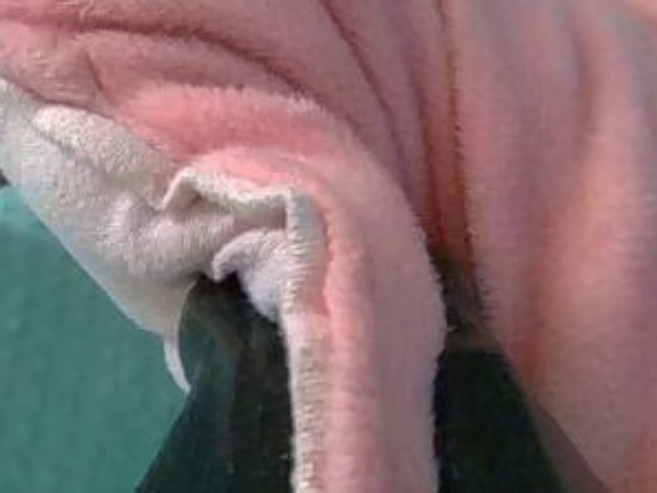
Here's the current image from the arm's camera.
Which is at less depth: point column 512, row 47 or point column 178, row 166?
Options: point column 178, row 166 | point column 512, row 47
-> point column 178, row 166
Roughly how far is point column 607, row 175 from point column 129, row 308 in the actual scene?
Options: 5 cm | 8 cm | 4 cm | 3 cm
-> 5 cm
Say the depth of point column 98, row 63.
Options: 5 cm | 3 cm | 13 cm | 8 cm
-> 8 cm
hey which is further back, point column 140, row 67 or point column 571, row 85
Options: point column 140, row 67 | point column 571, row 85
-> point column 571, row 85
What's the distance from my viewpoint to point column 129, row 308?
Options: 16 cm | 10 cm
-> 10 cm
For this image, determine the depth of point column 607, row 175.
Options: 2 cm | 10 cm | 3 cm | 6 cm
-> 10 cm
